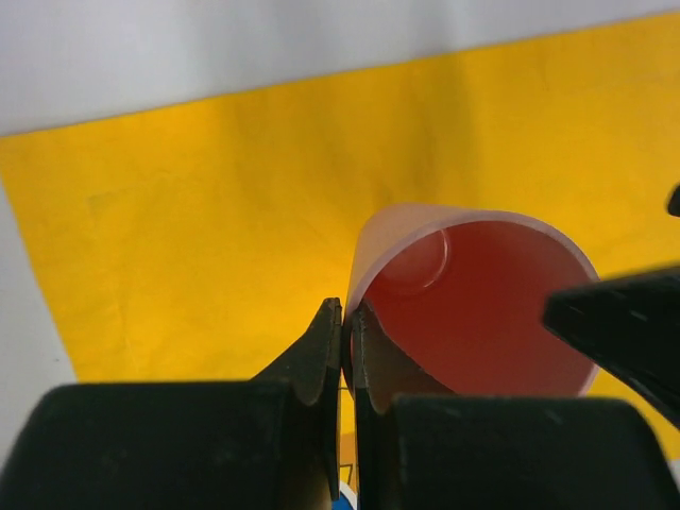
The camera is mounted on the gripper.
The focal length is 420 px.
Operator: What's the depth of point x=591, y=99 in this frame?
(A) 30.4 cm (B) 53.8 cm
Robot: A
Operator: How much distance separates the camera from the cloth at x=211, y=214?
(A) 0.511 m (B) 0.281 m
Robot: B
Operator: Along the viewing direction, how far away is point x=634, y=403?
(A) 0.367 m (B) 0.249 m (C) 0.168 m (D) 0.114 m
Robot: A
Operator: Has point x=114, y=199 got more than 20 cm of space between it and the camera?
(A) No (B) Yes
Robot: B
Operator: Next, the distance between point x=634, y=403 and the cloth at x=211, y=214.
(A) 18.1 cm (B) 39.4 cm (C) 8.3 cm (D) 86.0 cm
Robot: B
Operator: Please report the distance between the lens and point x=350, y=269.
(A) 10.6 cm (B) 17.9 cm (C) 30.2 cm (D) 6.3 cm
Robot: C
